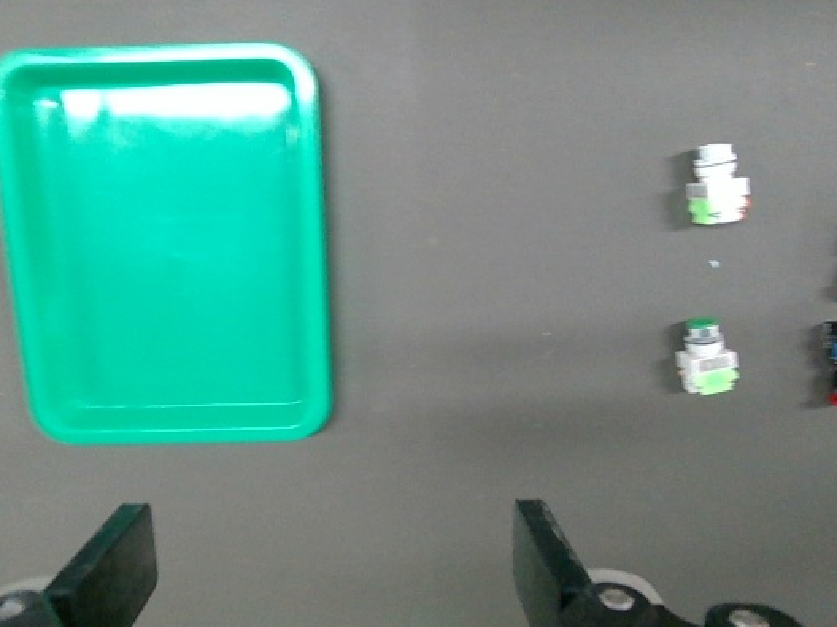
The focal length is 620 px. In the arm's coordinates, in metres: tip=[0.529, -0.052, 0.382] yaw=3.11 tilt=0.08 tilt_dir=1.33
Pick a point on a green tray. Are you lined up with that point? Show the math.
Green tray: pixel (159, 188)
Going straight down, the gripper lands at: (370, 305)
Error right in the image ≈ -0.178 m
Error up in the image ≈ 0.106 m
Image right, in the arm's axes = (cos(yaw), sin(yaw)) = (cos(3.11), sin(3.11)) = (-1.000, 0.032)
Image up, in the arm's axes = (-sin(yaw), cos(yaw)) = (-0.032, -1.000)
Move = error right × image right + error up × image up = -0.178 × (-1.000, 0.032) + 0.106 × (-0.032, -1.000) = (0.175, -0.112) m
Target = tip + move = (0.529, -0.052) + (0.175, -0.112) = (0.704, -0.164) m
Distance to move = √(0.175² + (-0.112)²) = 0.208 m
Lined up (within 0.02 m)? 0.208 ≥ 0.02, so no
